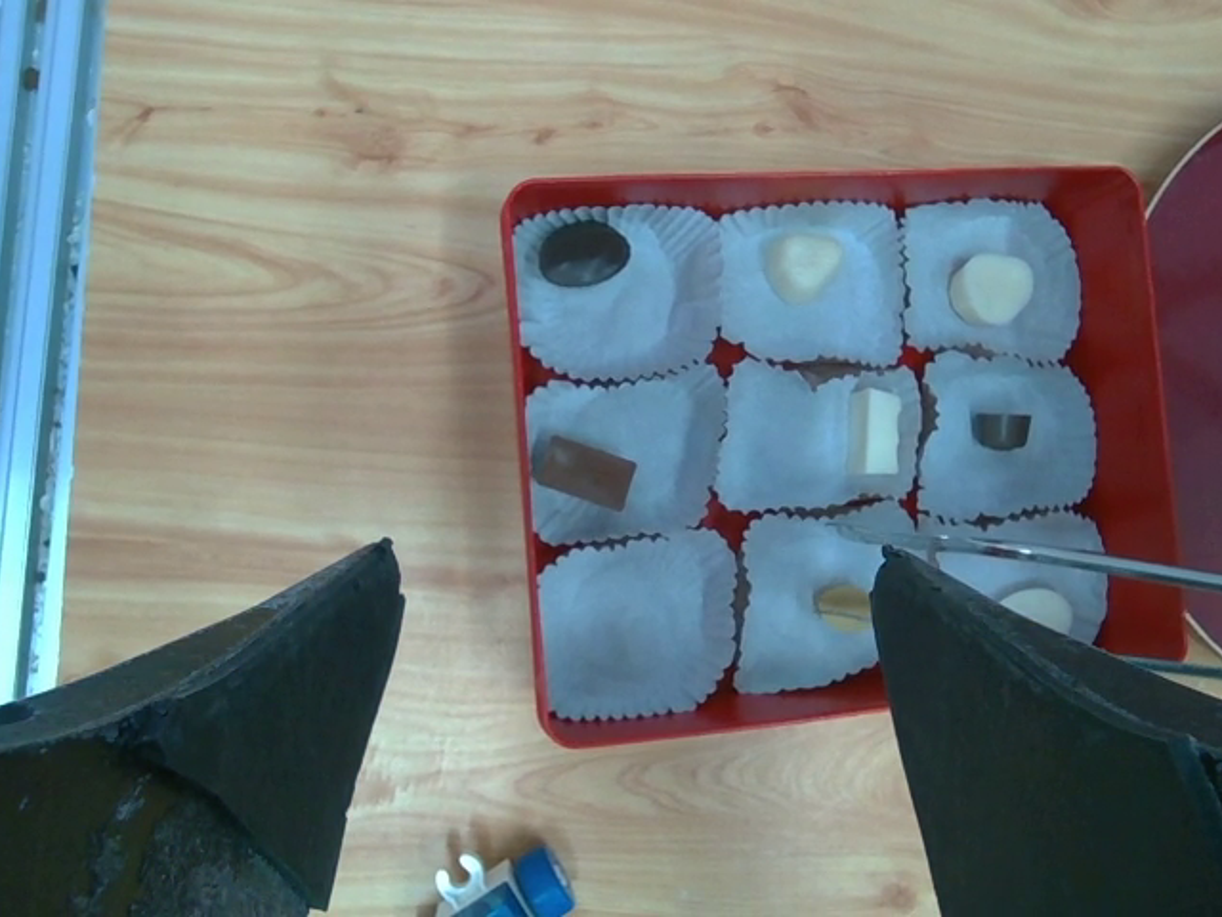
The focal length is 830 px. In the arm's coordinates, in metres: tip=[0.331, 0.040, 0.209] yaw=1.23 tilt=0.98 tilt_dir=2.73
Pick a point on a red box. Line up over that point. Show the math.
Red box: at (1091, 195)
Going straight down, the gripper lands at: (584, 550)
Offset right in the image ~ 0.206 m
Offset up in the image ~ 0.150 m
Image right, in the arm's axes = (cos(yaw), sin(yaw)) = (cos(1.23), sin(1.23)) = (0.334, 0.942)
Image up, in the arm's axes = (-sin(yaw), cos(yaw)) = (-0.942, 0.334)
Move = offset right * image right + offset up * image up = 0.206 * (0.334, 0.942) + 0.150 * (-0.942, 0.334) = (-0.072, 0.244) m
New position = tip + move = (0.331, 0.040) + (-0.072, 0.244) = (0.259, 0.284) m
Distance to move = sqrt((-0.072)**2 + 0.244**2) = 0.254 m
Already lined up (within 0.02 m)? 0.254 >= 0.02, so no
